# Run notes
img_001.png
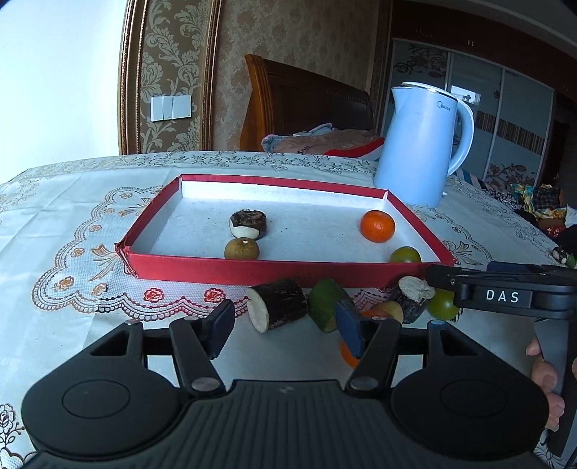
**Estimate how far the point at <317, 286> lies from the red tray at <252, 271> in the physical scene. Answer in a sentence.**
Measured in 3D, the distance from the red tray at <252, 271> to the point at <317, 286> is 0.054 metres.

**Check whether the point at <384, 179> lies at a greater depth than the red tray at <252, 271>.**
yes

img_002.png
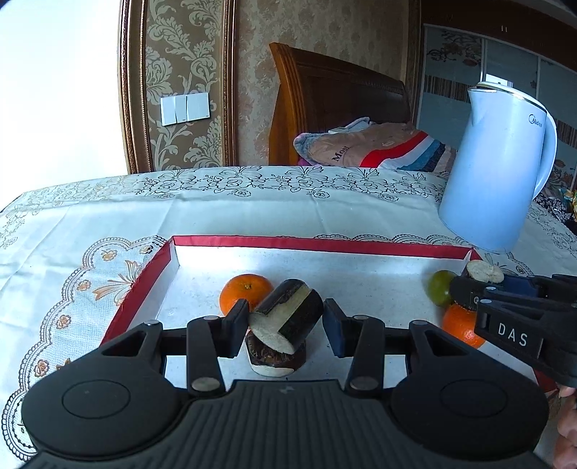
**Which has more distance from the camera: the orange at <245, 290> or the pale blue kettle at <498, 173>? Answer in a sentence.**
Comparing the orange at <245, 290> and the pale blue kettle at <498, 173>, the more distant object is the pale blue kettle.

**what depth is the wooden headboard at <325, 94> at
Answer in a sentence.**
From the lens, the wooden headboard at <325, 94> is about 1.157 metres away.

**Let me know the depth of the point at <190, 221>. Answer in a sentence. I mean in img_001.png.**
The depth of the point at <190, 221> is 0.312 metres.

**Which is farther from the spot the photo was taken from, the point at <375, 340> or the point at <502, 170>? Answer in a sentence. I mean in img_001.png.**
Of the pair the point at <375, 340> and the point at <502, 170>, the one farther out is the point at <502, 170>.

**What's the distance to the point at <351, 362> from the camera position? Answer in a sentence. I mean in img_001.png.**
From the look of it, the point at <351, 362> is 0.166 metres from the camera.

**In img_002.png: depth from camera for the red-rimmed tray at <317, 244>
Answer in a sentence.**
The z-distance from the camera to the red-rimmed tray at <317, 244> is 0.248 metres.

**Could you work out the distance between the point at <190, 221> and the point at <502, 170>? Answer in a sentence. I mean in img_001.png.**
Going straight from the point at <190, 221> to the point at <502, 170> covers 3.787 metres.

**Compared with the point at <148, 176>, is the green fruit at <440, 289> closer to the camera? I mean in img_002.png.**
yes

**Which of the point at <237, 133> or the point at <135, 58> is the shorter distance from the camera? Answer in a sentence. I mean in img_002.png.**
In the comparison between the point at <237, 133> and the point at <135, 58>, the closer to the camera is the point at <135, 58>.

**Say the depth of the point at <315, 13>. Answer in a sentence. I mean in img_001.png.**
The distance from the camera to the point at <315, 13> is 1.311 metres.

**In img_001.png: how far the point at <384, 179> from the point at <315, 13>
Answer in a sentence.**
The segment joining the point at <384, 179> and the point at <315, 13> has a length of 1.601 metres.

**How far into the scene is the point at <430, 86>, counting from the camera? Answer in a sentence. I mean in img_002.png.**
From the look of it, the point at <430, 86> is 2.713 metres from the camera.

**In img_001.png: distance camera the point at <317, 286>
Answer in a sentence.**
The distance from the camera to the point at <317, 286> is 0.198 metres.

